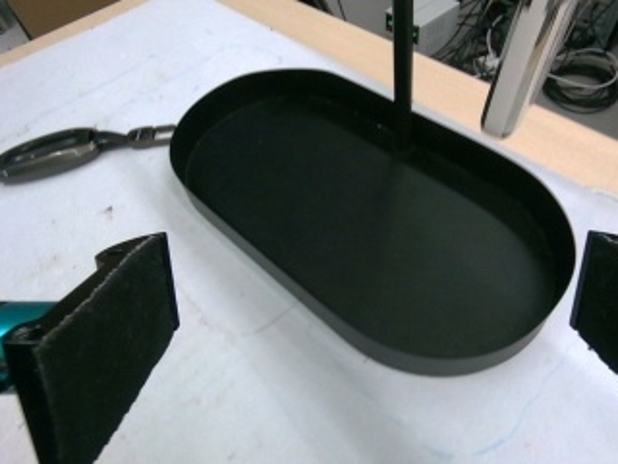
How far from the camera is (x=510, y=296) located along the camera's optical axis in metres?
0.238

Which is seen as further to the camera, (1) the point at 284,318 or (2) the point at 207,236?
(2) the point at 207,236

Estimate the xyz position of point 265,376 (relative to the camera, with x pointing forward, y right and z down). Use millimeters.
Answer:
(234, -24, 80)

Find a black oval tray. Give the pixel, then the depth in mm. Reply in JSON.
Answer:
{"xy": [518, 343], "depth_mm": 199}

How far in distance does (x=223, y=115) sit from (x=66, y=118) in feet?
0.538

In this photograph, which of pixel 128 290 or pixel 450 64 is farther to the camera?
pixel 450 64

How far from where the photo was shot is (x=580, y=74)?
129.8cm

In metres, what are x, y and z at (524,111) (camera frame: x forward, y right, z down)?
(0.169, 0.089, -0.050)

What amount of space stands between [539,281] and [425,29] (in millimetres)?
1342

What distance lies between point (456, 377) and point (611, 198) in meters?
0.189

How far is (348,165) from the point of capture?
31.7cm

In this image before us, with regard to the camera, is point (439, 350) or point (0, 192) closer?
point (439, 350)

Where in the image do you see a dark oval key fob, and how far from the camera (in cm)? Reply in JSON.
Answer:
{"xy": [49, 153], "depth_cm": 35.1}

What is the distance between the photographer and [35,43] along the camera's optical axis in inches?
21.76

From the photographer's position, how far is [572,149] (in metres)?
0.324

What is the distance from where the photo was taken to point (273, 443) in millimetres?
213

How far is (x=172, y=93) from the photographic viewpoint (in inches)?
16.11

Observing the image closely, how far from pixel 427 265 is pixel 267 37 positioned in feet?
1.061

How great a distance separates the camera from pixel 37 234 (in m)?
0.322
